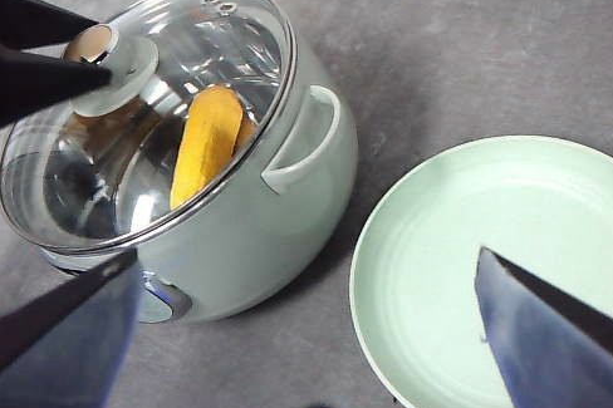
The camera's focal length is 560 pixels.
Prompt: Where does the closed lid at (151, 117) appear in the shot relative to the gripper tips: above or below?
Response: Above

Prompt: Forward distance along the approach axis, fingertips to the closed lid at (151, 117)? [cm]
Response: 38.3 centimetres

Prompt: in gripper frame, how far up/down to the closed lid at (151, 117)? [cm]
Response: 8.6 centimetres down

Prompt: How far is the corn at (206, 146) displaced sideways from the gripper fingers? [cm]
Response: 8.0 centimetres to the left

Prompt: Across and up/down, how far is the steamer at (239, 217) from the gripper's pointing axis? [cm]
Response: 4.3 centimetres to the left, 9.2 centimetres down

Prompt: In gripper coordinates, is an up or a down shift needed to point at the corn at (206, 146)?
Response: Down

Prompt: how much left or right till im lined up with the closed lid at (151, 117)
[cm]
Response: 14.5 centimetres to the left

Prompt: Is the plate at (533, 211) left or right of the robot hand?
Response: Right

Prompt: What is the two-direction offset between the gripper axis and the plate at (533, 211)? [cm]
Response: 15.0 centimetres to the right, 10.3 centimetres down

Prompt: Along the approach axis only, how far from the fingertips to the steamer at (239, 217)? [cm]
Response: 19.7 centimetres

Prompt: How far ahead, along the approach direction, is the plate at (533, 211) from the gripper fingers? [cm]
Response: 22.6 centimetres

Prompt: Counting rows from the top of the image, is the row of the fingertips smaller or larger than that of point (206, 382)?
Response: Smaller

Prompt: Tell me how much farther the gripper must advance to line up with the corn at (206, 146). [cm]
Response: 29.8 centimetres

